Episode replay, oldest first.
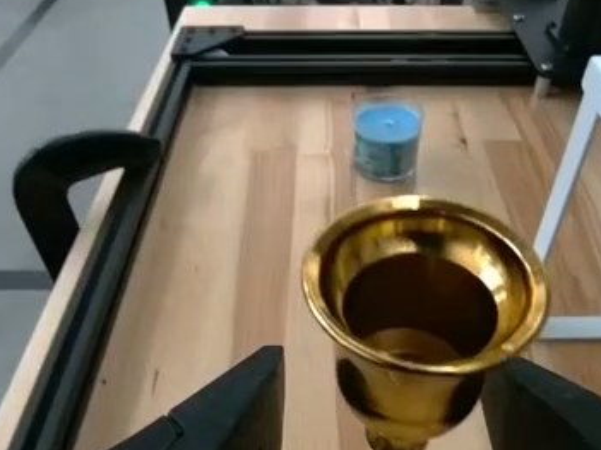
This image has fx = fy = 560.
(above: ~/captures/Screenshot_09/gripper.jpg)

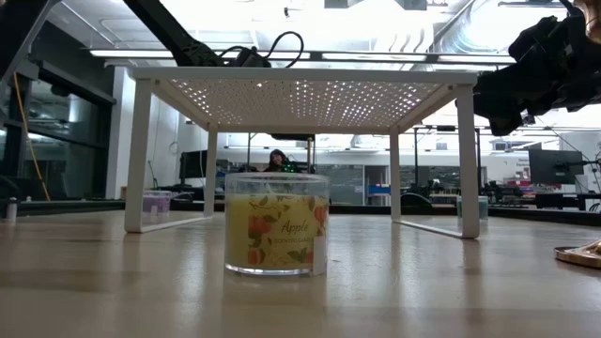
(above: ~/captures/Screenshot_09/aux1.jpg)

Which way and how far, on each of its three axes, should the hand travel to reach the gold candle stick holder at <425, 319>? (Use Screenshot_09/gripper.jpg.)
right by 0.5 cm, then up by 1.8 cm, then back by 0.9 cm
